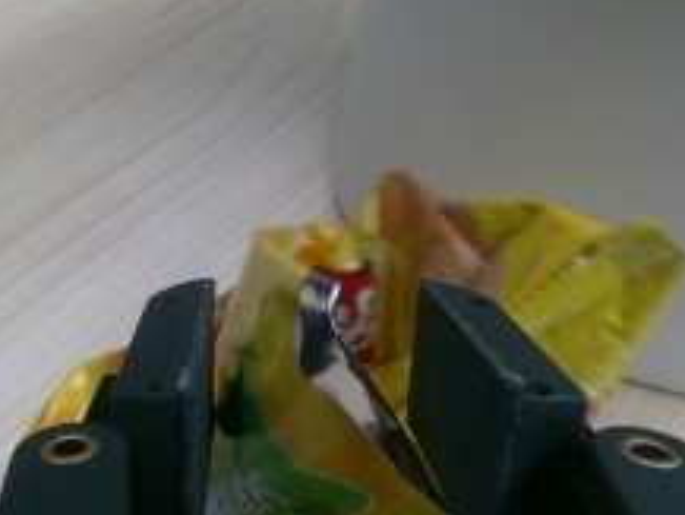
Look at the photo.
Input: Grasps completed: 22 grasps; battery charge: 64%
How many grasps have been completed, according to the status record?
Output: A total of 22 grasps have been completed.
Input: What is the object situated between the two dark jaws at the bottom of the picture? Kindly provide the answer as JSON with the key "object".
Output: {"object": "crumpled yellow and green wrapper"}
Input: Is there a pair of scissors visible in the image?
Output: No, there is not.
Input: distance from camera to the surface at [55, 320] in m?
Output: 0.196 meters
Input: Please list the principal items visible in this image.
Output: Gripper jaws, crumpled wrapper, pale wood-grain surface, whitish object
